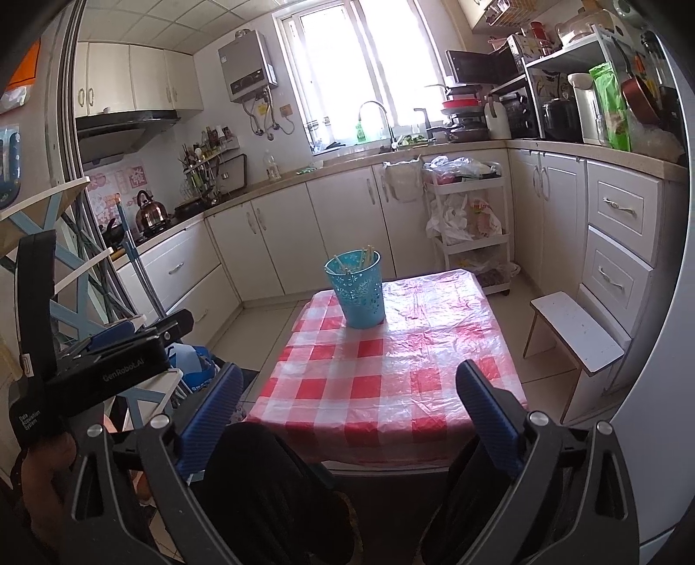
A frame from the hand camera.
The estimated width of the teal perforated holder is 0.107 m.
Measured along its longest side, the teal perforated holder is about 0.199 m.
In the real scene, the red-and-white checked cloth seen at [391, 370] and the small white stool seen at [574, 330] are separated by 0.612 m, point to point.
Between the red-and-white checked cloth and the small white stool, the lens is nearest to the red-and-white checked cloth.
